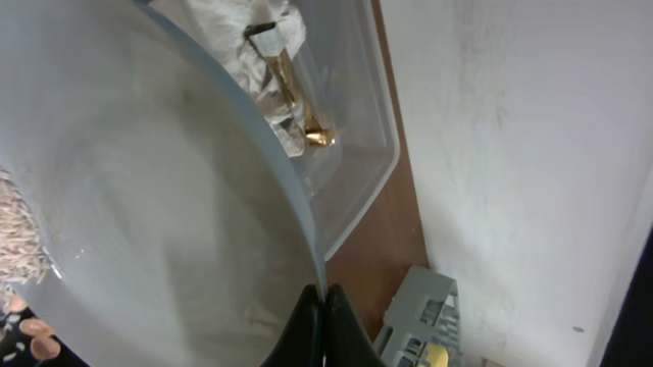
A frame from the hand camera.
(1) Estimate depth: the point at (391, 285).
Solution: Roughly 70.7cm from the viewpoint.
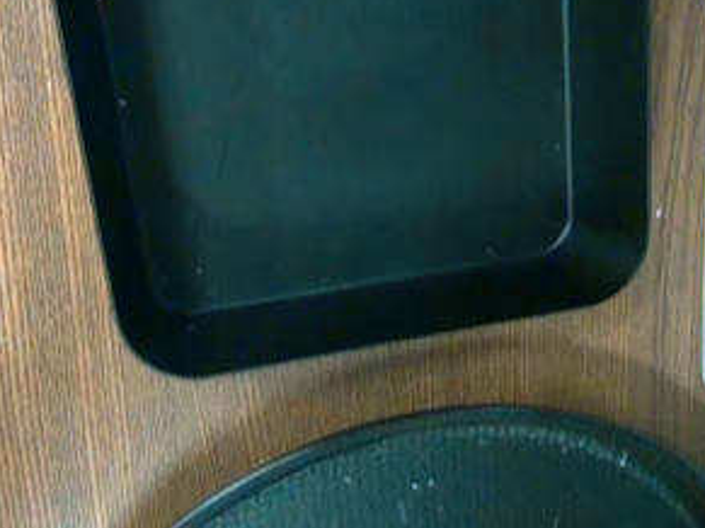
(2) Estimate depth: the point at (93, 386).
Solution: Roughly 29.5cm from the viewpoint.
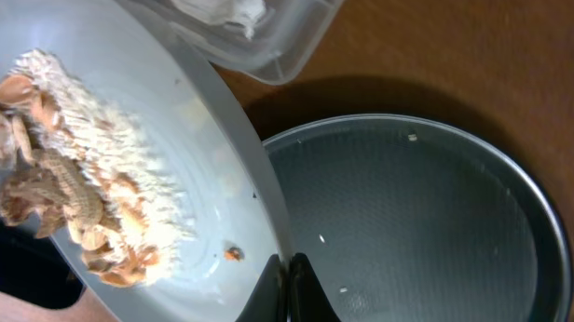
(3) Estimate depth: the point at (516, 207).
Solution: Roughly 25.5cm from the viewpoint.
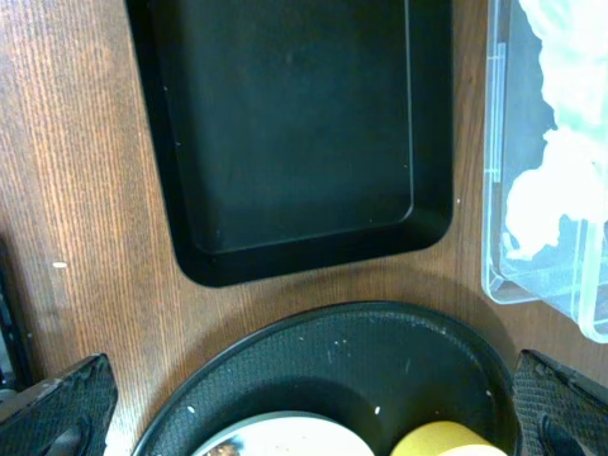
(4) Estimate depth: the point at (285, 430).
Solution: Roughly 33.6cm from the viewpoint.
